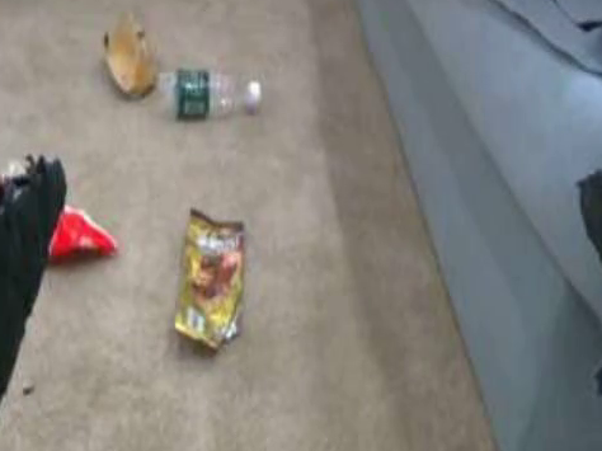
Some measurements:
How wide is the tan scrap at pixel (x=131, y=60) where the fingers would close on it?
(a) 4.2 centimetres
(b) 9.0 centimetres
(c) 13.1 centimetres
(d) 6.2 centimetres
b
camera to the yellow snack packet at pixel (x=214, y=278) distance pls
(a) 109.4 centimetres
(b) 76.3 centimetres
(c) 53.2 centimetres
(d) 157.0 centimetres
b
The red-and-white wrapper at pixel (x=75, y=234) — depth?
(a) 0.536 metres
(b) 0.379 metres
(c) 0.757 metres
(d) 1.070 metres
c
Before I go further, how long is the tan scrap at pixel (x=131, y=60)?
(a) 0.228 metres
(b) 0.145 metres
b
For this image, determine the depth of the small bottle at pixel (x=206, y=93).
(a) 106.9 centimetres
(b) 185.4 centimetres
a
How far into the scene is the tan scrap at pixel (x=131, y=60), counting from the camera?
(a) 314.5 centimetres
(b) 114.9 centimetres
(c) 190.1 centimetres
b
